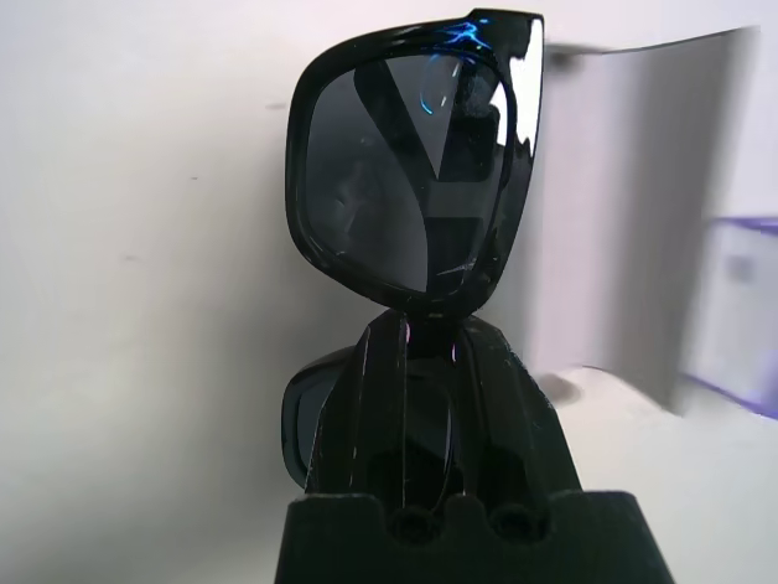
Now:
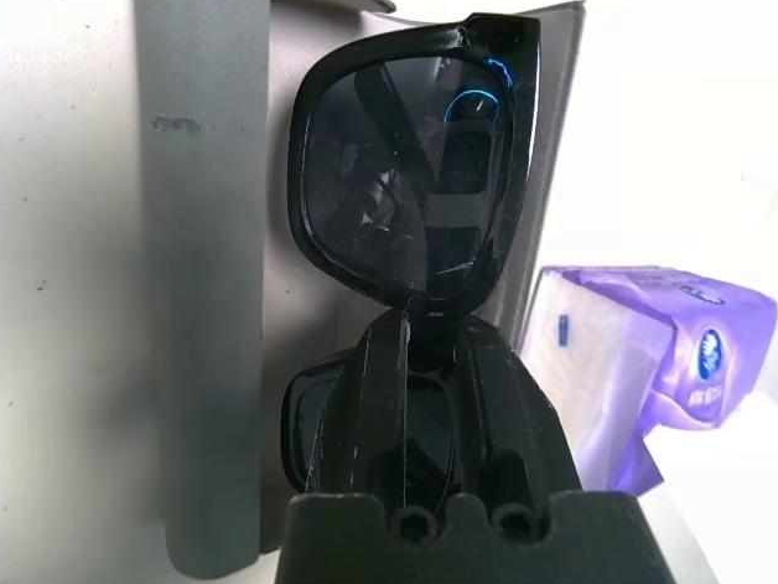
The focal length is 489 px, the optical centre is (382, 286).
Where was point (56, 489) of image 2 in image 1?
hidden
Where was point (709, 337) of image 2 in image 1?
out of view
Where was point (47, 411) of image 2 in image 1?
hidden
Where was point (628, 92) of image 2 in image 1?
out of view
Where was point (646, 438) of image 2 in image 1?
out of view
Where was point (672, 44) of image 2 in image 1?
out of view
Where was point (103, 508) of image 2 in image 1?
hidden
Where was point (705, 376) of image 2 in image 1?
out of view
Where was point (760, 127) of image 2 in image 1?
out of view
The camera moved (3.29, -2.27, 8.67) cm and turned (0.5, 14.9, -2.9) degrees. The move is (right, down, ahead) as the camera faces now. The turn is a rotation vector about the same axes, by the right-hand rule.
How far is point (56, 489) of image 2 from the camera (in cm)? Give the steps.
Same point in image 1: hidden, so can't triangulate
Estimated depth ≈ 12.0 cm
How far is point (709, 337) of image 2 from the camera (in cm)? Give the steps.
Same point in image 1: out of view, so can't triangulate
Estimated depth ≈ 18.6 cm
